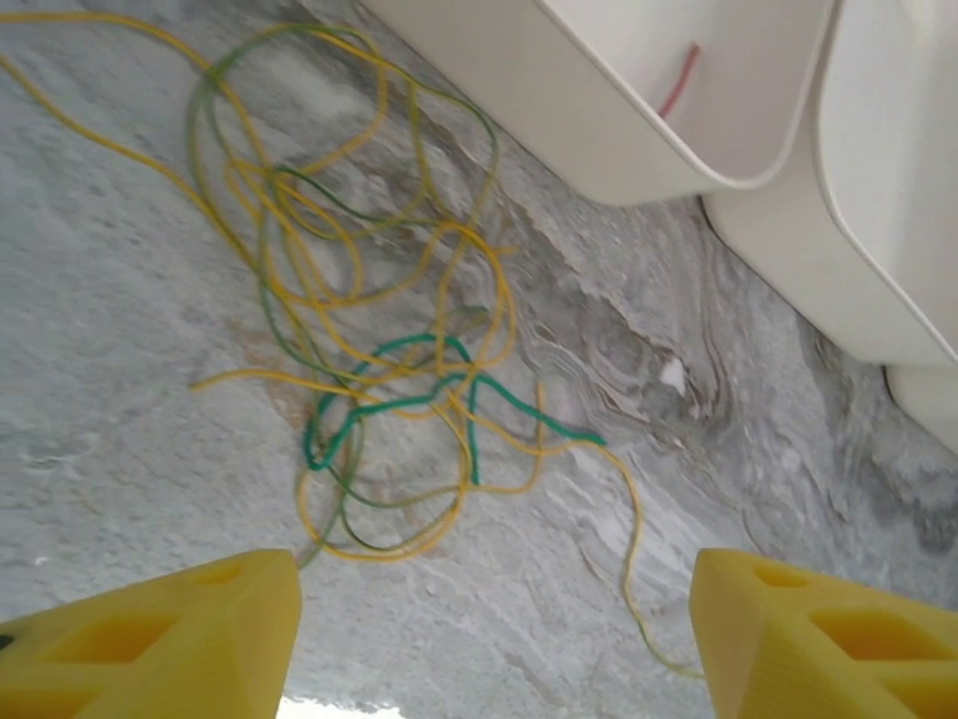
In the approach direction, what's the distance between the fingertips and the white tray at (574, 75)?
15.2cm
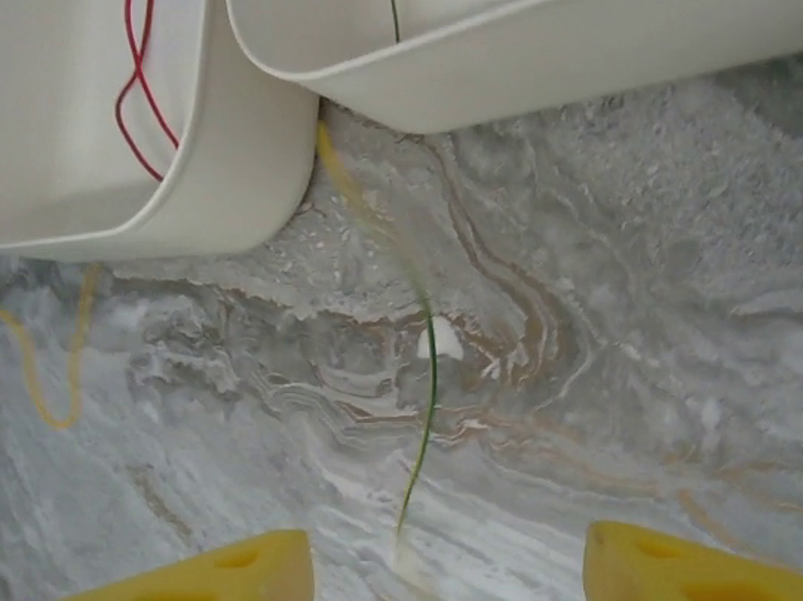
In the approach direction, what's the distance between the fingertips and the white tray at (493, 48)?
11.1cm
